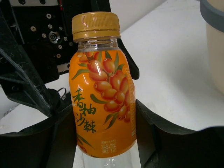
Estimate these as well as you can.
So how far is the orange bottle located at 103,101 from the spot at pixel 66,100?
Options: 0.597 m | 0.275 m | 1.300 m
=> 0.597 m
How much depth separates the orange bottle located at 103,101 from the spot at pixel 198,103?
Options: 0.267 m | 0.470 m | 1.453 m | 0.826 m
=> 0.267 m
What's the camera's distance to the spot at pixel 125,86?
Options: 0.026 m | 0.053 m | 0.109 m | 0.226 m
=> 0.109 m
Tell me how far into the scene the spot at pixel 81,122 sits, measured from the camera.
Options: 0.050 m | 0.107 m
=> 0.107 m
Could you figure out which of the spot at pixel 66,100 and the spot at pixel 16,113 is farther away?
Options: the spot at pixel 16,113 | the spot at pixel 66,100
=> the spot at pixel 16,113
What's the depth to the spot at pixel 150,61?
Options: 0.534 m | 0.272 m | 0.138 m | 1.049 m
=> 0.534 m
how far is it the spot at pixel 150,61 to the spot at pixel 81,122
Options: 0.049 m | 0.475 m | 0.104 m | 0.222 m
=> 0.475 m
